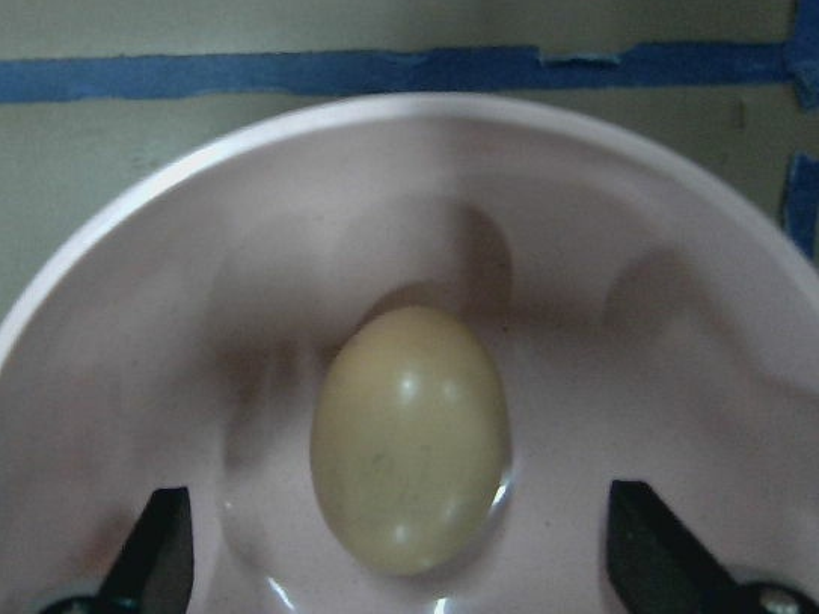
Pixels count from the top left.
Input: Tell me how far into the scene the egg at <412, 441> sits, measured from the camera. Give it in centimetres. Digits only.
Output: 14.3
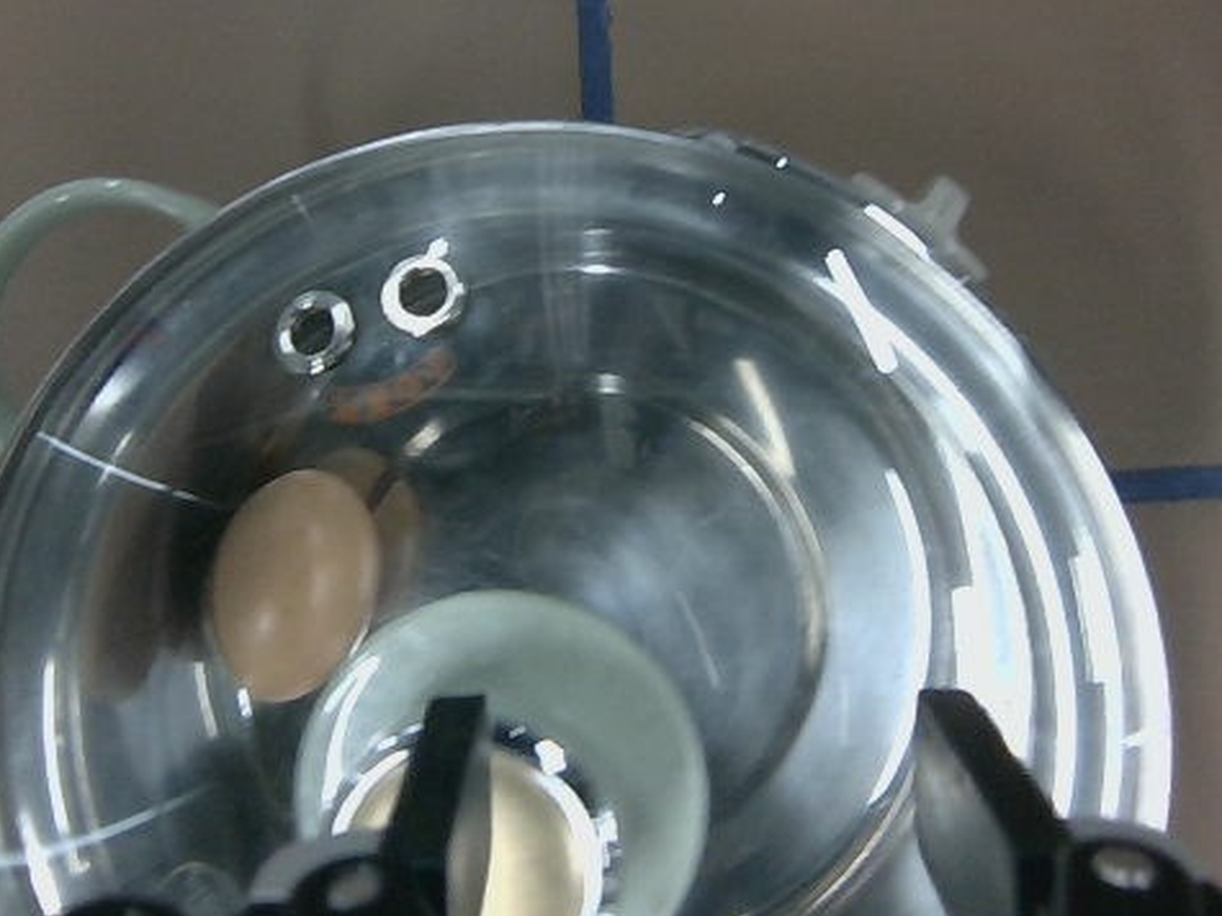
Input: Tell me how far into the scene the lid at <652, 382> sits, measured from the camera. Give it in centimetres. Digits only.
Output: 30.3
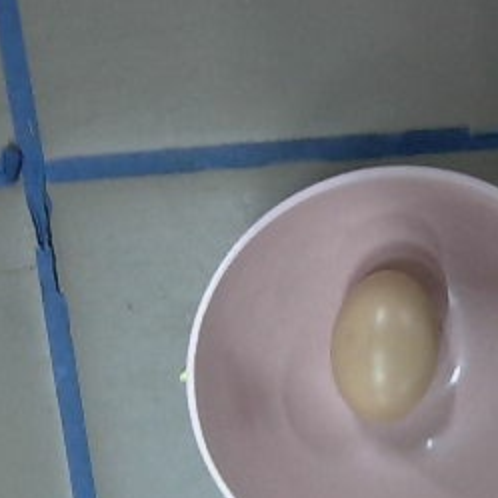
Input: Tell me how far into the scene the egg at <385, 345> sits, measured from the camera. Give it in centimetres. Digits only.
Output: 35.4
